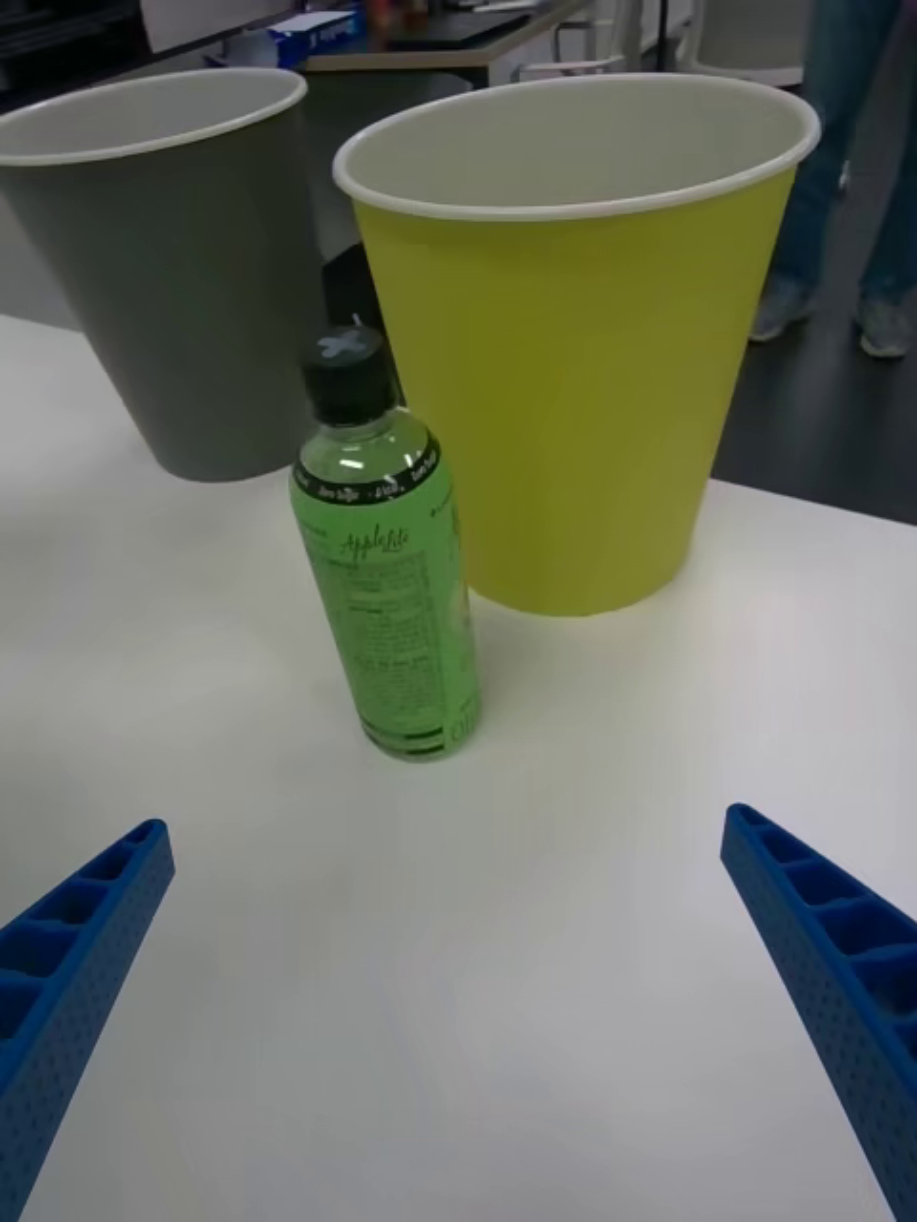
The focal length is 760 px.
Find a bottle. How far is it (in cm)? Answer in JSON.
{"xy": [373, 506], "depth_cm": 26.5}
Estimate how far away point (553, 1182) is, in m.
0.249
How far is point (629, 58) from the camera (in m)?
1.913
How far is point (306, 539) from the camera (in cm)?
28.9
